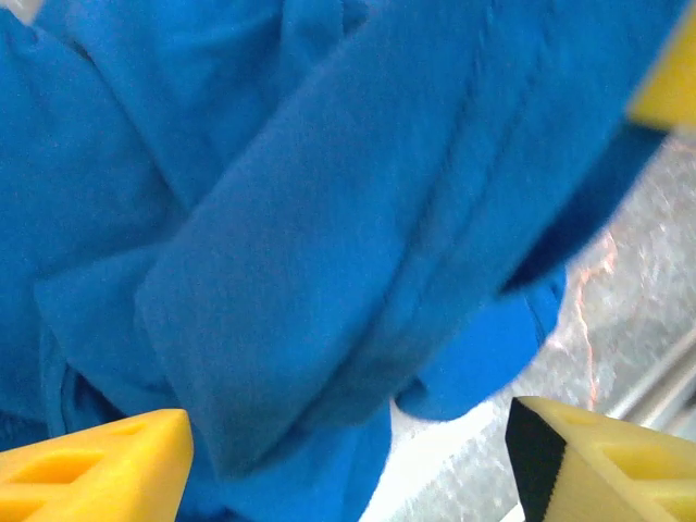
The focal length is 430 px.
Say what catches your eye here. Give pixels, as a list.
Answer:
- blue t-shirt (326, 239)

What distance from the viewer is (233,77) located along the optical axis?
0.257 metres

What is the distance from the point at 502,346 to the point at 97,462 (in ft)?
0.622

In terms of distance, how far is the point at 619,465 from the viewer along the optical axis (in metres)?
0.067

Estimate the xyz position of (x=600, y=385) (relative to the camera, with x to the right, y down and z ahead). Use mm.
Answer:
(174, 83, 286)

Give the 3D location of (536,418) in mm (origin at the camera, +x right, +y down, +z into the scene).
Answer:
(36, 29, 78)

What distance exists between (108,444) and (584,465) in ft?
0.254

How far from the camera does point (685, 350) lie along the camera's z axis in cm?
31.3

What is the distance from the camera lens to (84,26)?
0.730 ft

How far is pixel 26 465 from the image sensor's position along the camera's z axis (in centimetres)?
6.6

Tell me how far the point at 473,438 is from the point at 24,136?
0.946ft

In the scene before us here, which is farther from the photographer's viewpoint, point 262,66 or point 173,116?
point 262,66

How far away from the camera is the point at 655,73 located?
5.1cm

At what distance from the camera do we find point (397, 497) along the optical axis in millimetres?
233

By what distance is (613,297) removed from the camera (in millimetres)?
309

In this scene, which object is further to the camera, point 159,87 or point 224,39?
point 224,39

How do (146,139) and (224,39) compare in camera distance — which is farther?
(224,39)

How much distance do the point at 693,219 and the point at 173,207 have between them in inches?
15.85
